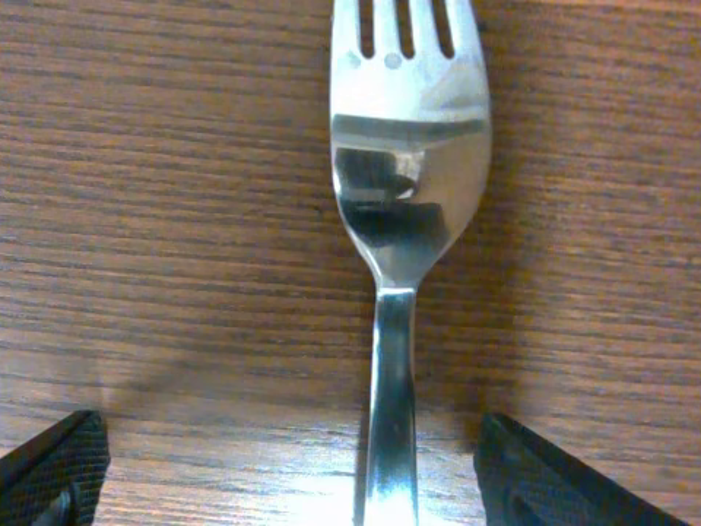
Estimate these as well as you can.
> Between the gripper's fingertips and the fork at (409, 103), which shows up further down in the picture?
the gripper's fingertips
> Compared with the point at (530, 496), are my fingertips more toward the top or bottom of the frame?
top
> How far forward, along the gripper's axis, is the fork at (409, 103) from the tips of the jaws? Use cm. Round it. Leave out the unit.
1
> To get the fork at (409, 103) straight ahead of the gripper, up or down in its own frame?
up
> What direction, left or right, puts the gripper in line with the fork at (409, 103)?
right
